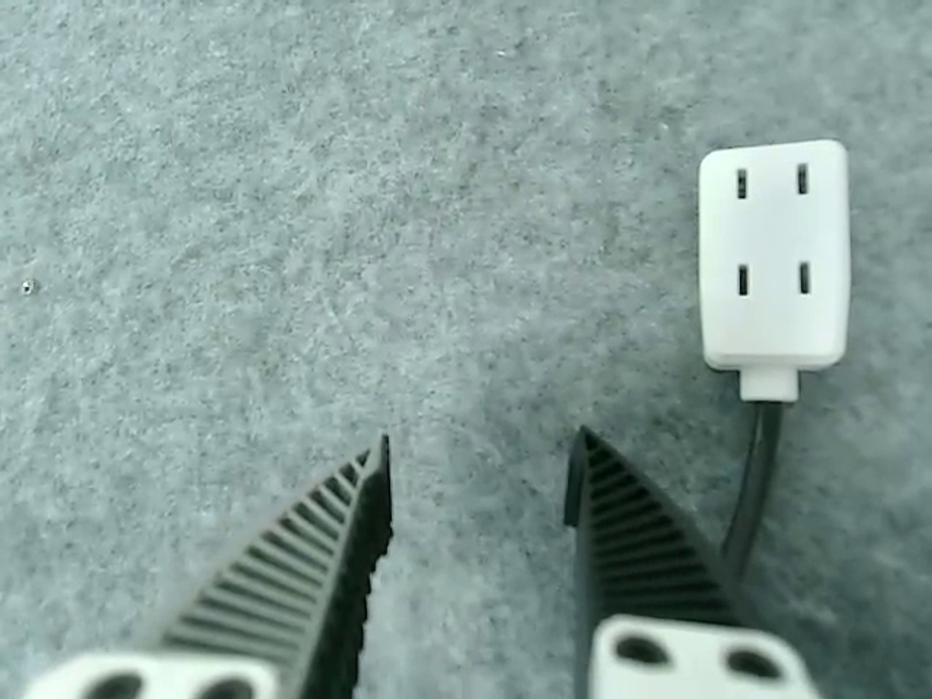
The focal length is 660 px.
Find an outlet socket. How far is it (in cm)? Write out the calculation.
Position in the image: (772, 255)
Endpoints: (773, 146), (777, 400)
Size in pixels = √((777 - 773)² + (400 - 146)²) = 254 px
Real size ≈ 5.5 cm
Depth = focal length × real size / size in pixels = 660 × 5.5 / 254 = 14.3 cm
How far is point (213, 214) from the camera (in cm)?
21.4
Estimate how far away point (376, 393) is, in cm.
17.9
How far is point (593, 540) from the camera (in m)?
0.096
